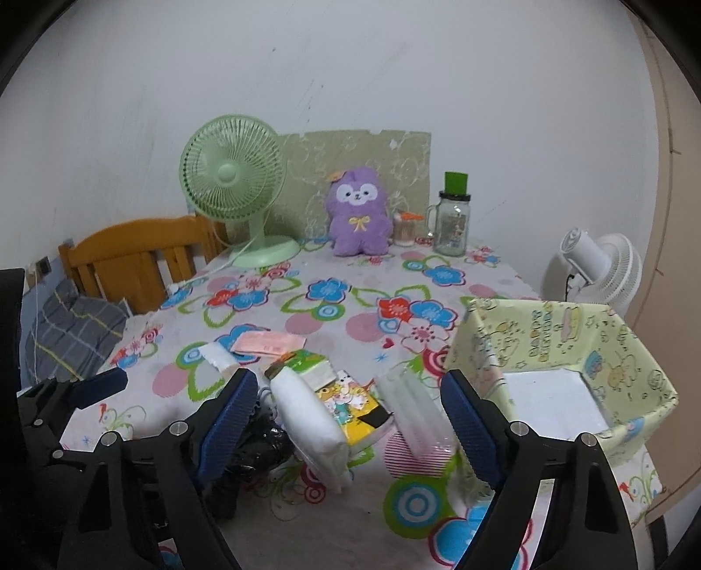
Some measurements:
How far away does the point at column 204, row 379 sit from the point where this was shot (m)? 0.280
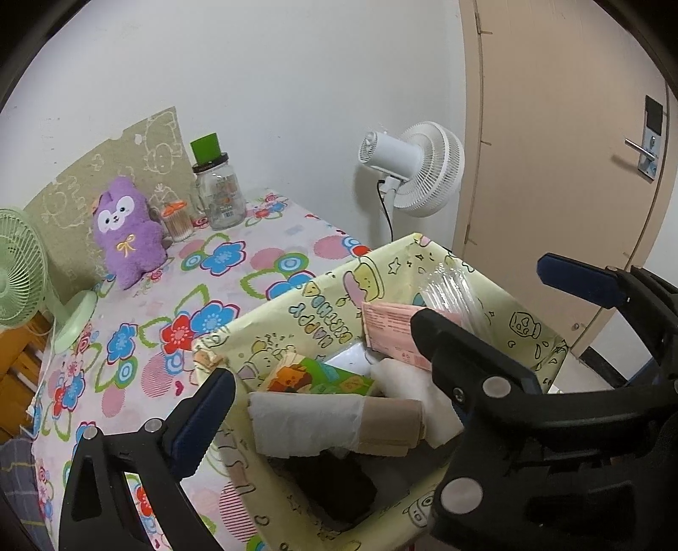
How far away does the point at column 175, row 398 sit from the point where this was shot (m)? 0.223
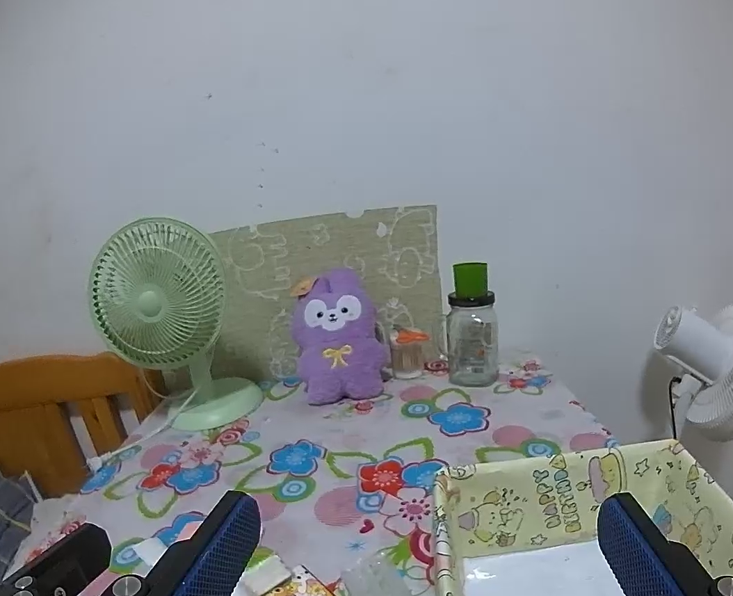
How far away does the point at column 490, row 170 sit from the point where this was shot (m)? 0.720
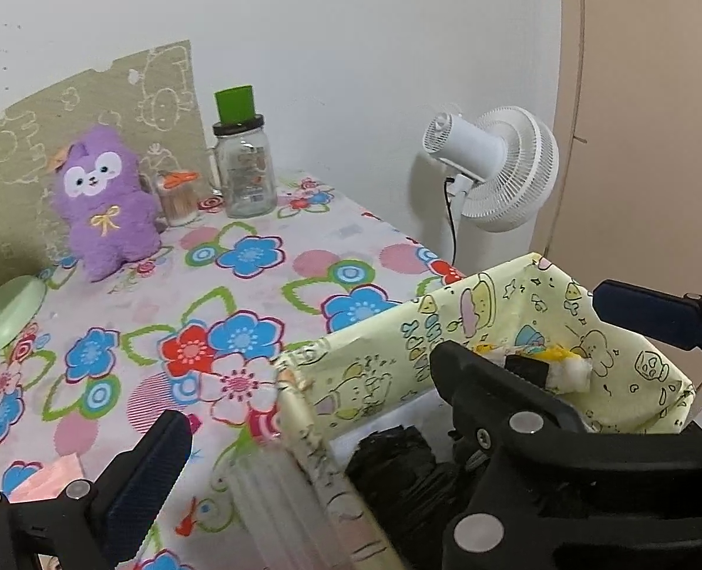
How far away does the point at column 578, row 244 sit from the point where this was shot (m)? 1.061
